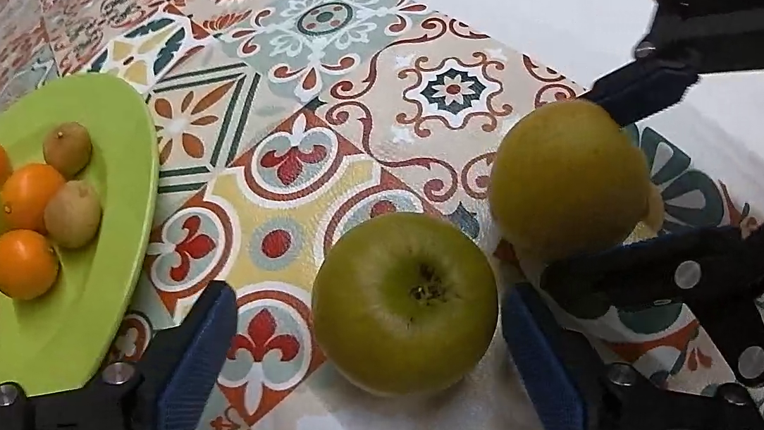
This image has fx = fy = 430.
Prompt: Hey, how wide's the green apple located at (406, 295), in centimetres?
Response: Maybe 4.5 centimetres.

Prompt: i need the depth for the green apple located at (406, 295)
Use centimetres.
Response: That's 9.6 centimetres.

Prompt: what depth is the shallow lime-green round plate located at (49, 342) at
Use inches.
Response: I'd say 5.3 inches.

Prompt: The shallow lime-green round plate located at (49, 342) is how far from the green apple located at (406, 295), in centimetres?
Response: About 15.2 centimetres apart.

